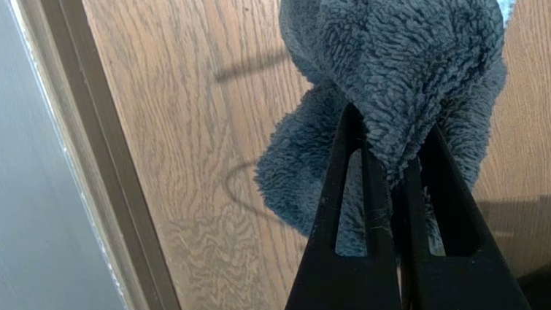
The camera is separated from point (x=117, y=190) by 545 mm.
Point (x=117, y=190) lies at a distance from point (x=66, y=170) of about 67 mm.
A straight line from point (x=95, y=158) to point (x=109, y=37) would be 124 mm long.
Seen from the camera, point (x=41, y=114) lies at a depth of 463 mm.
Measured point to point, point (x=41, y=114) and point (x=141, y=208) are 167 mm apart.
